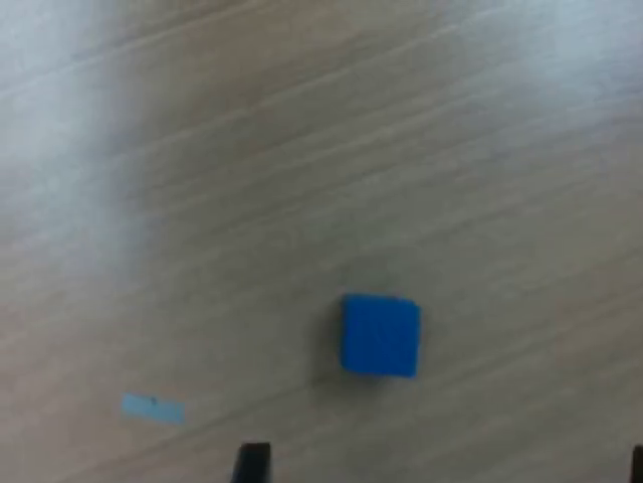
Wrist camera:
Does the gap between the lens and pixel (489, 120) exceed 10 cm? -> Yes.
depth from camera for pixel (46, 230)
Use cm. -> 23.3
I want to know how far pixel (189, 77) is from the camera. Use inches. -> 9.3
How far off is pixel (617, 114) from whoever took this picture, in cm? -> 24.4
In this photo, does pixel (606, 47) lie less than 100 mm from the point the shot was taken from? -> No.
